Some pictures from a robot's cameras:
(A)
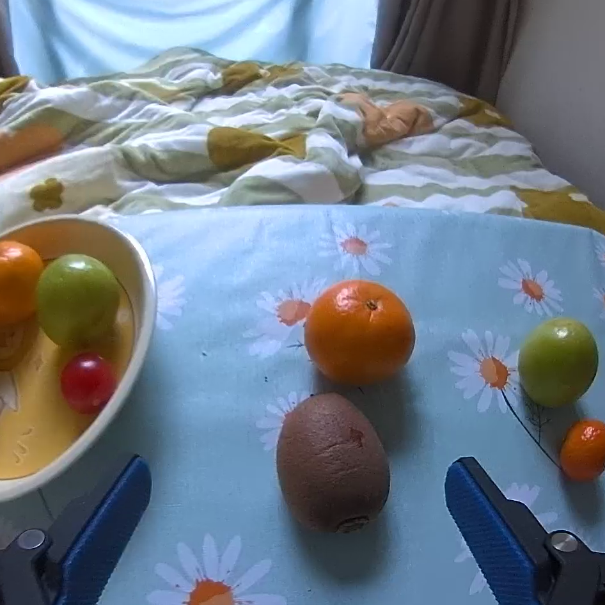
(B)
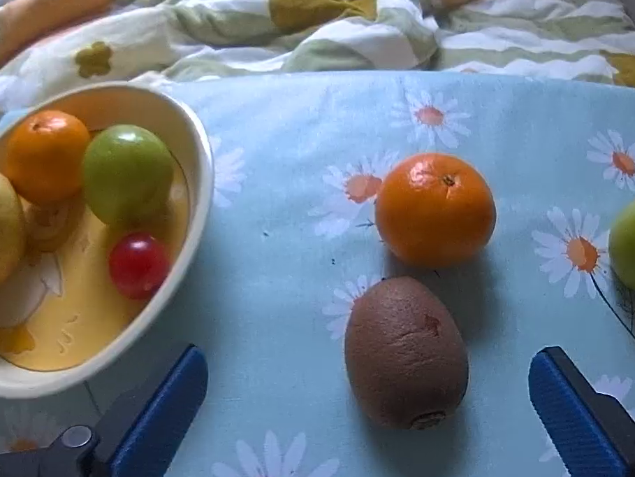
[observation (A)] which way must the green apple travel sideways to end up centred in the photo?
right
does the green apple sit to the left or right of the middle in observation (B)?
left
